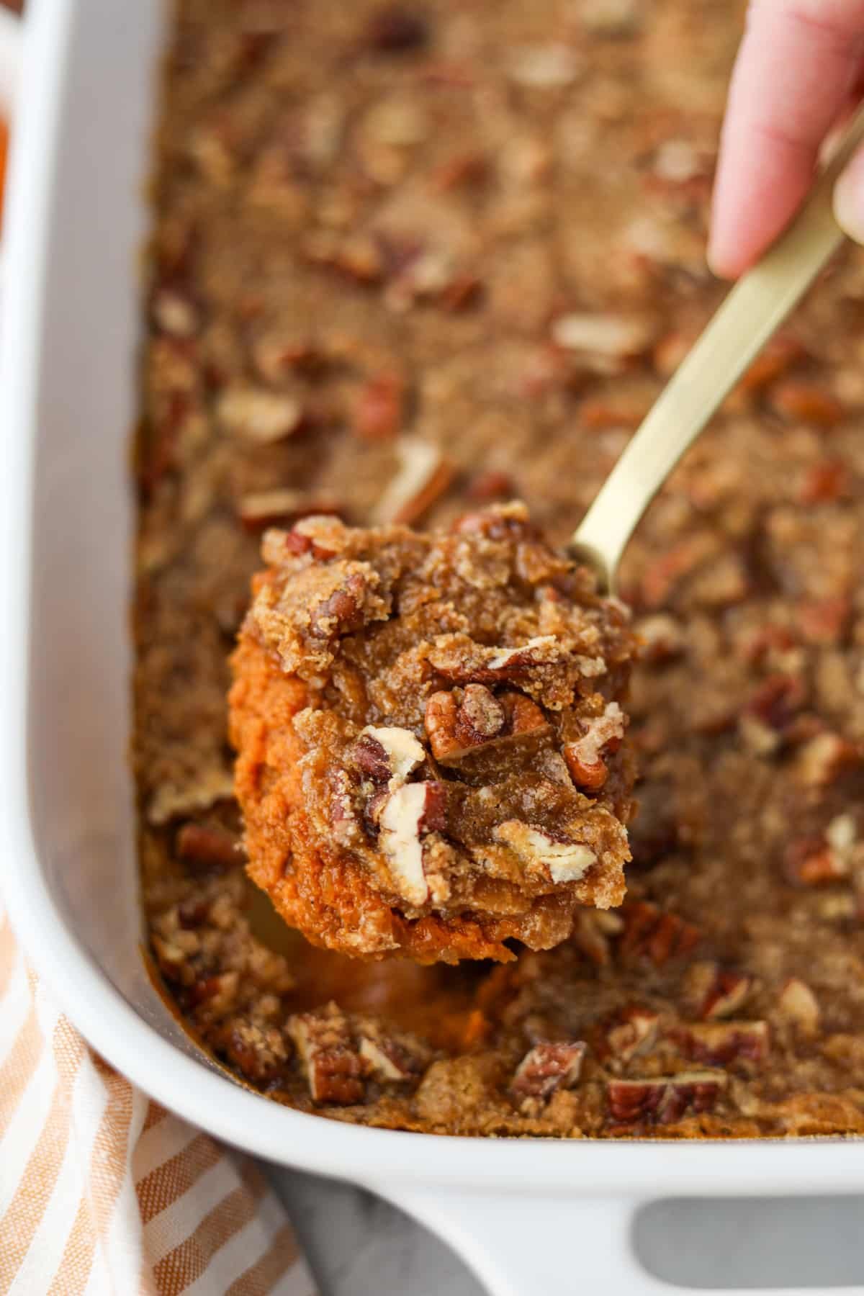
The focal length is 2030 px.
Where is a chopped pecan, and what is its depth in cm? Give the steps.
Pixel: (494, 660)
Opposite edges: (430, 665), (567, 654)
Apparent span = √((567 − 430)² + (665 − 654)²) = 137 px
Actual span ≈ 2.0 cm
Depth = focal length × actual span / apparent span = 2030 × 2.0 / 137 = 29.6 cm
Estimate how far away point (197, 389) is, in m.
0.374
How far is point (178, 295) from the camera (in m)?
0.383
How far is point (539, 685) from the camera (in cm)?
29.5
